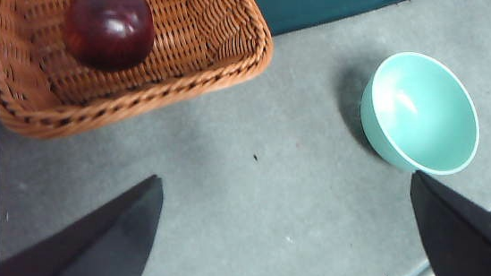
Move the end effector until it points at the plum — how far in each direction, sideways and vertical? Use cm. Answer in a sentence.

I'd say 12.4 centimeters to the left and 1.1 centimeters up.

